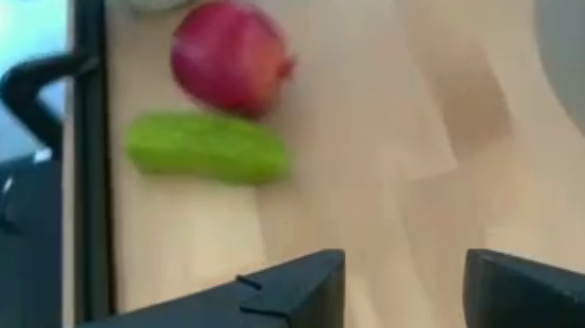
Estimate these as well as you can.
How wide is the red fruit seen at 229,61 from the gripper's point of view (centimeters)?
8.0 centimeters
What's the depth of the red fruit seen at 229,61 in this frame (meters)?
0.418 meters
